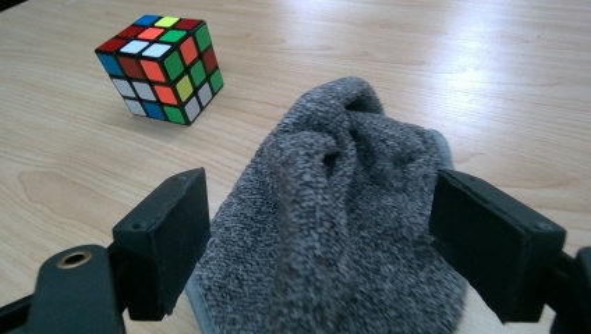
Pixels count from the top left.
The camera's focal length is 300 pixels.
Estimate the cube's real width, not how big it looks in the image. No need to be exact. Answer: Best guess: 0.08 meters.
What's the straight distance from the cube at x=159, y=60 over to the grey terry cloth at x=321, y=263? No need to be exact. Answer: About 0.17 meters.
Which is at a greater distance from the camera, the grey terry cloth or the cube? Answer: The cube, it's more distant.
